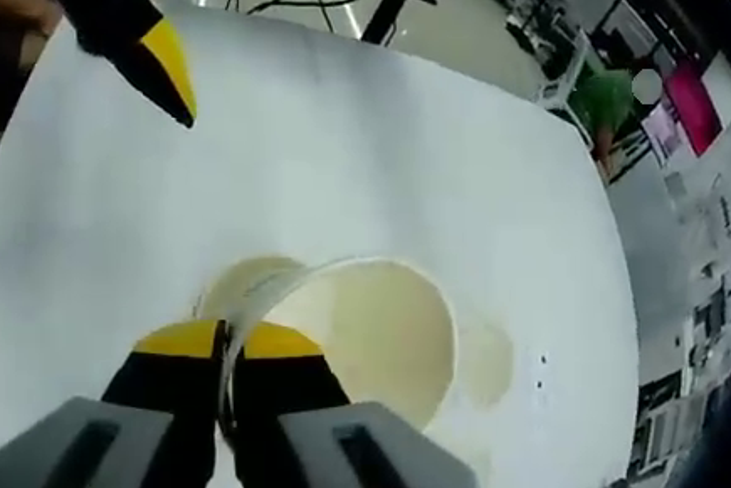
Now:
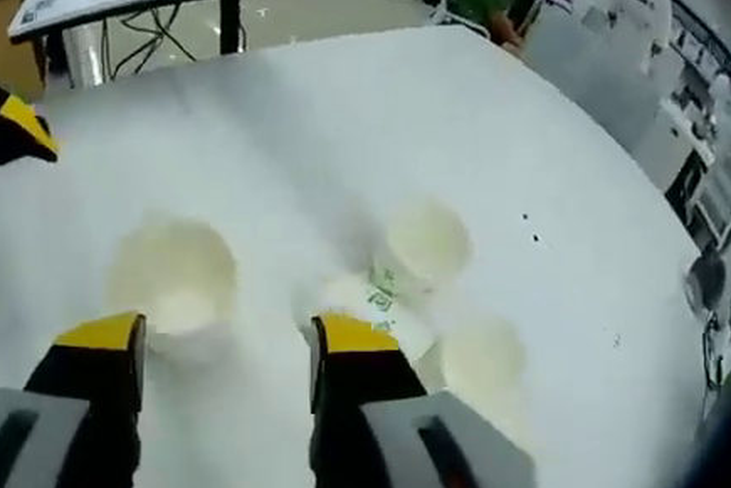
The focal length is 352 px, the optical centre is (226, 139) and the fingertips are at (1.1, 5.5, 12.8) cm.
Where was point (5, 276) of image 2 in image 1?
[59, 185]
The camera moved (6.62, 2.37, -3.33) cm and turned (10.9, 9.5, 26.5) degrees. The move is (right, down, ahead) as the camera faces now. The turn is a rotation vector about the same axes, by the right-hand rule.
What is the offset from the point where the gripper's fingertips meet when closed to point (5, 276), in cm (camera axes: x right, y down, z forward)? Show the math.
Match in image 1: (59, 185)
Lens distortion: too large to triangulate
Depth ≈ 25.9 cm
Right of the camera ≈ -20.3 cm
Down from the camera ≈ 12.7 cm
From the fingertips = (right, down, depth) - fingertips = (-20.3, 12.7, 25.9) - (1.1, 5.5, 12.8) = (-21.4, 7.2, 13.1) cm
Would the fingertips close on that exact spot? no
